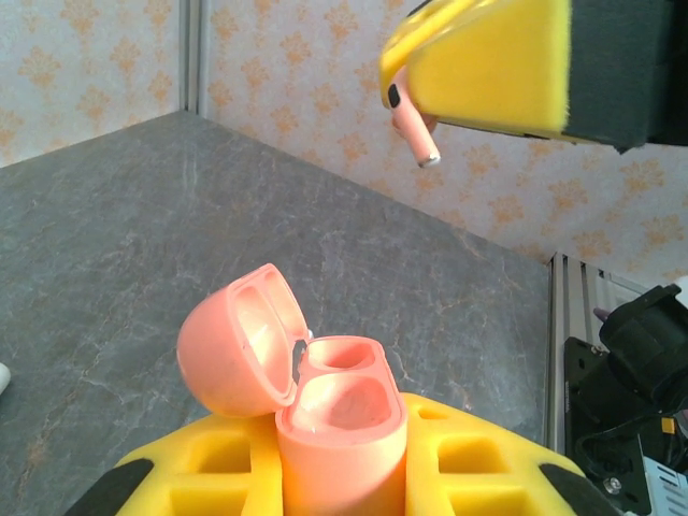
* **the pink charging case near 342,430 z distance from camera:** 6 centimeters.
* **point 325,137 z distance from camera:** 76 centimeters.
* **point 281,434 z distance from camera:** 6 centimeters.
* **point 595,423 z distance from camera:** 42 centimeters.
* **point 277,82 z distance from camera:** 75 centimeters.
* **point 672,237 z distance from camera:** 62 centimeters.
